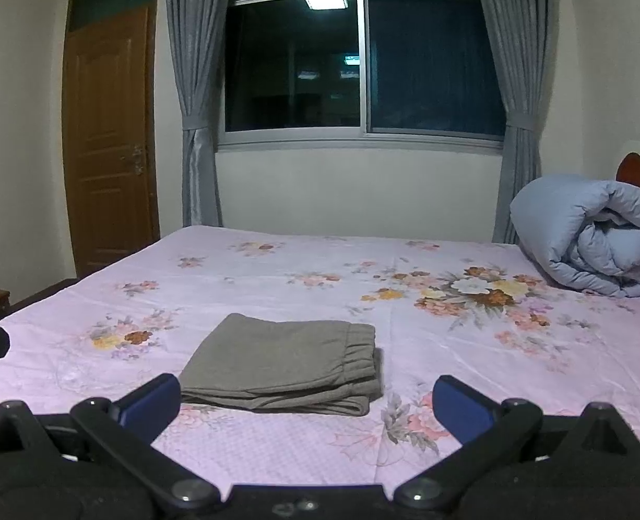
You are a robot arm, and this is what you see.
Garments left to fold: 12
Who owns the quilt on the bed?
I can't tell from the photo who owns the quilt.

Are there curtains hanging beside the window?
Yes, grey curtains hang on both sides of the window.

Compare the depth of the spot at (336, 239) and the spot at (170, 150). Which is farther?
The spot at (170, 150)

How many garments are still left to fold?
There are 12 garments left to fold.

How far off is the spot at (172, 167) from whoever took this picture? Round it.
2.1 m

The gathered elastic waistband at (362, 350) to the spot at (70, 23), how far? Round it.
3.0 m

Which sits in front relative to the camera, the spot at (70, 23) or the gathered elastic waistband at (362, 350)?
The gathered elastic waistband at (362, 350)

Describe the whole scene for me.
This is a bedroom with a bed covered in a pink floral sheet, and a folded grey-green garment lies on it. A bundled light blue quilt sits on the right side of the bed, and behind it are a dark window with grey curtains and a brown door. Black gripper parts with blue pads show along the bottom edge.

